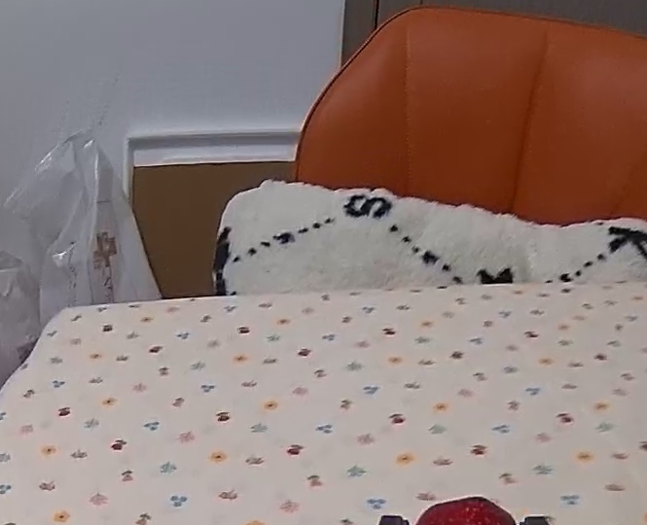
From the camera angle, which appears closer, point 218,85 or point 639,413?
point 639,413

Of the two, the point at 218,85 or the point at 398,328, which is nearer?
the point at 398,328

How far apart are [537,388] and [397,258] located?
1.165 ft

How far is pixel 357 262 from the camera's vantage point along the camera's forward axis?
2.389 ft

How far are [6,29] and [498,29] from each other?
1214 millimetres

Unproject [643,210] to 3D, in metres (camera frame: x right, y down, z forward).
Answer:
(0.335, -0.062, 0.716)

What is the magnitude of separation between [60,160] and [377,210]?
91.3 cm

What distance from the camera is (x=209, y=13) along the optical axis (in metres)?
1.557

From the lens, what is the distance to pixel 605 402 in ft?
1.218

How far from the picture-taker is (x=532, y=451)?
13.21 inches

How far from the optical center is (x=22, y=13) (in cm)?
150.8

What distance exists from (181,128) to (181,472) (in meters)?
1.425

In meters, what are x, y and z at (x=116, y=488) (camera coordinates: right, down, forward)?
(-0.099, 0.100, 0.316)

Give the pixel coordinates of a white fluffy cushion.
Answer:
(447, 239)

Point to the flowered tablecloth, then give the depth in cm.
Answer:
[437, 395], 38.0 cm

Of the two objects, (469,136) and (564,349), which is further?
(469,136)

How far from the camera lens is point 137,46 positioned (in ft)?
5.168

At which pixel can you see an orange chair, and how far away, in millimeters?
(515,142), 814 millimeters

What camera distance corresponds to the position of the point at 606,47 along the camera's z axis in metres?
0.769

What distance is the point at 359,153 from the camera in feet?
2.659
